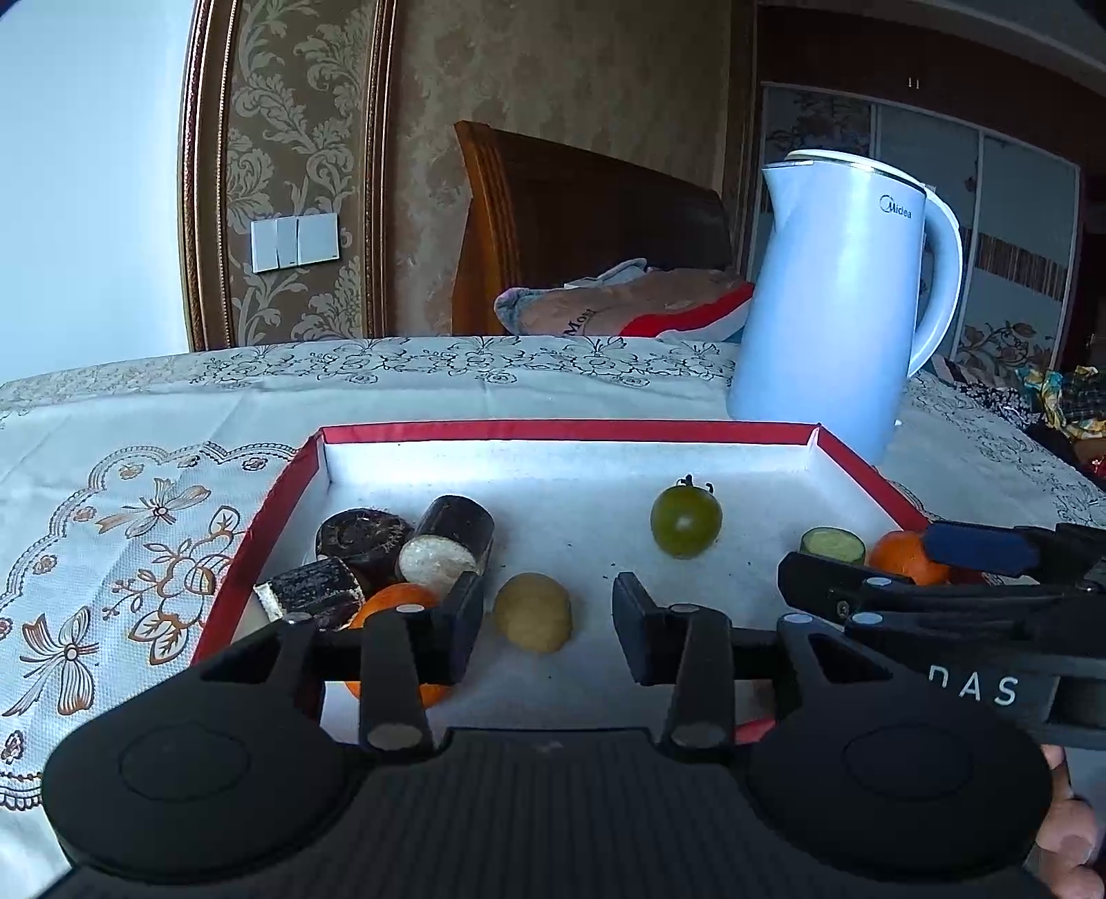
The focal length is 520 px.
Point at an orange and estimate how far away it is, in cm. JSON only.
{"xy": [900, 554], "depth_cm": 20.1}
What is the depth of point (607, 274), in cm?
143.5
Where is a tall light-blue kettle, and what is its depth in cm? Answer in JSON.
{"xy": [831, 344], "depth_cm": 32.9}
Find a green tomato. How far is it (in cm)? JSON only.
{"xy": [685, 519], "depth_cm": 22.9}
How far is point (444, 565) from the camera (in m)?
0.20
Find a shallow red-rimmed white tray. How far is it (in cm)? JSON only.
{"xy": [570, 491], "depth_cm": 28.5}
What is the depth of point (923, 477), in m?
0.34
